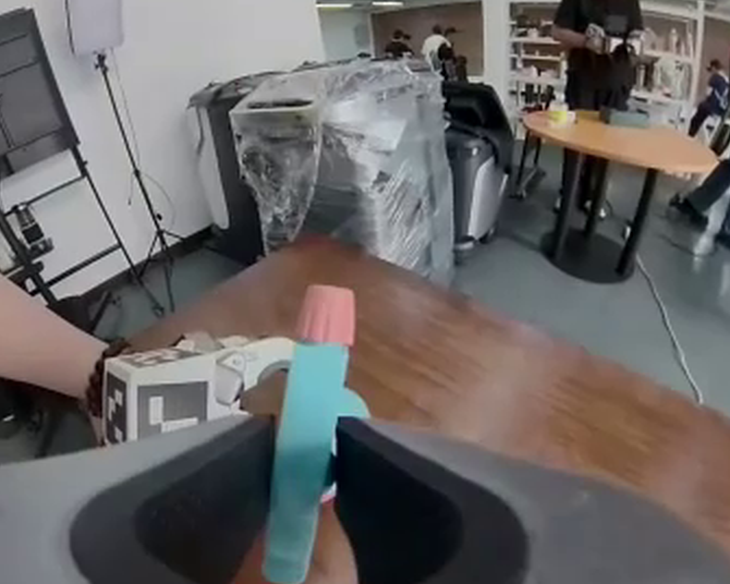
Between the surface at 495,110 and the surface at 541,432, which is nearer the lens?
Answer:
The surface at 541,432 is in front.
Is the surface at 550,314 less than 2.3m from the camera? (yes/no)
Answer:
yes
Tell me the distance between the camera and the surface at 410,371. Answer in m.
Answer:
Roughly 0.46m.
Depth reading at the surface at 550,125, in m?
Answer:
1.36m from the camera.
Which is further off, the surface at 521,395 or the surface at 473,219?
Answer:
The surface at 473,219 is deeper.
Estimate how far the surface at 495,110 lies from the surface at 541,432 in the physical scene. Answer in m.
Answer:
1.53m
